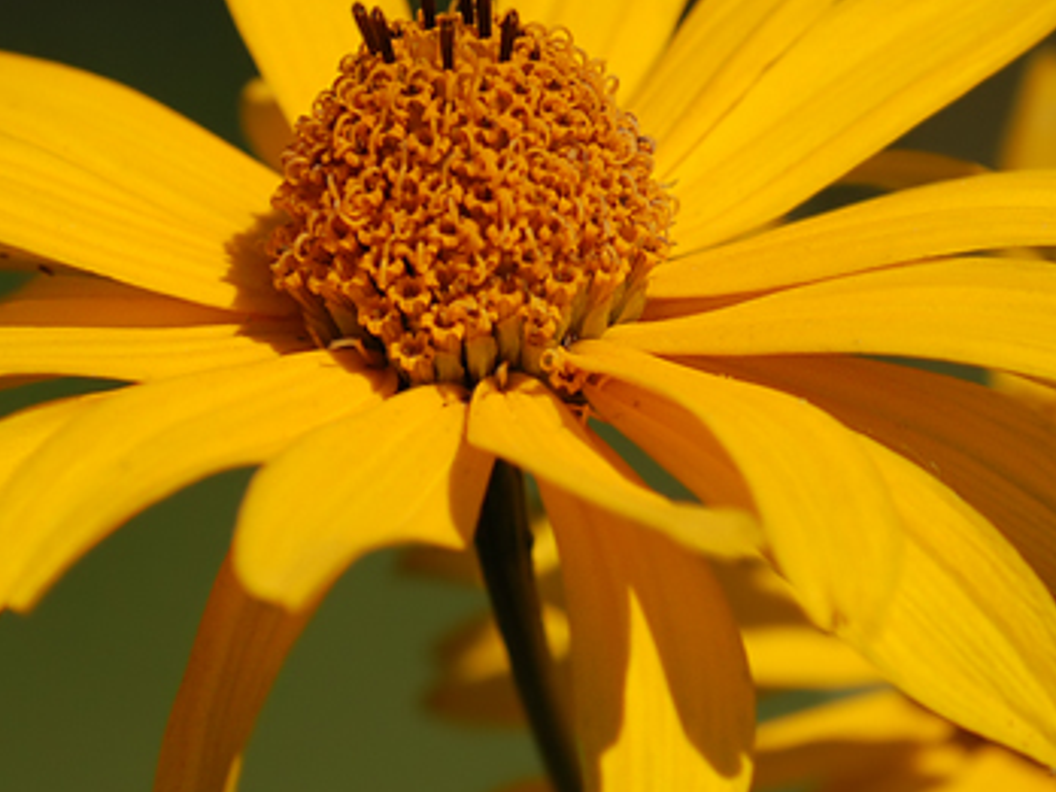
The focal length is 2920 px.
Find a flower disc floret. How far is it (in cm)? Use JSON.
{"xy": [465, 198], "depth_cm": 12.1}
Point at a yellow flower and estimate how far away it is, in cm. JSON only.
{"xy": [499, 304], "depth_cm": 12.1}
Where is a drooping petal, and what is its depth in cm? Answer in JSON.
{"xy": [1033, 341], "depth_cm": 11.1}
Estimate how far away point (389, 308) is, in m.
0.12
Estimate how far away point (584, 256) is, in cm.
12.3
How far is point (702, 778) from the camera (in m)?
0.11
